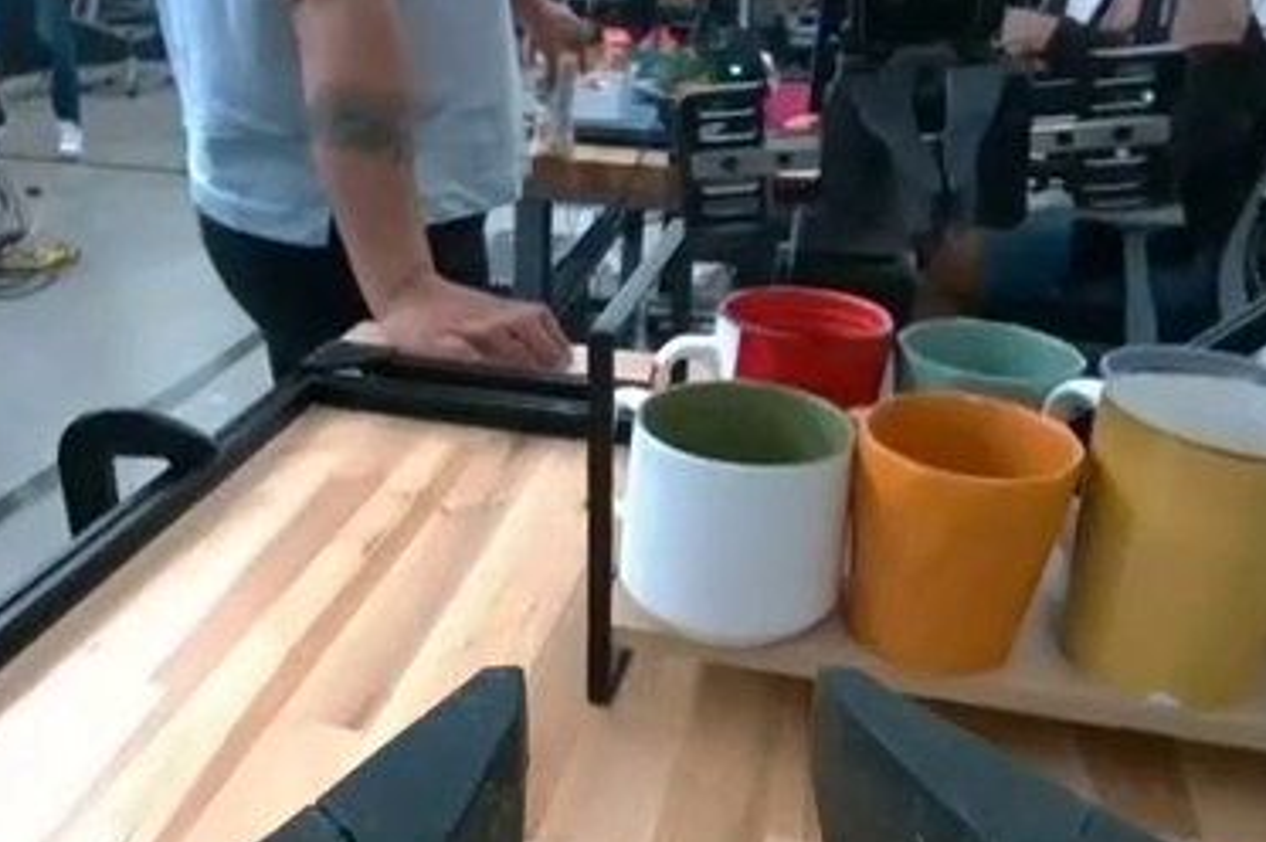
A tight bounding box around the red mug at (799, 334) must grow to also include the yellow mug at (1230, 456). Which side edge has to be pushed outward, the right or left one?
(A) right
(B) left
(A)
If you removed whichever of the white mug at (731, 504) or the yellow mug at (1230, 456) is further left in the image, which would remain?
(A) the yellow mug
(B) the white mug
(A)
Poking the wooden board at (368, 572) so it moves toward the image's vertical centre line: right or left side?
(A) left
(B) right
(A)
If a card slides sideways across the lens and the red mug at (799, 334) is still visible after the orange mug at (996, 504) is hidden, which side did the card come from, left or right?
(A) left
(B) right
(B)
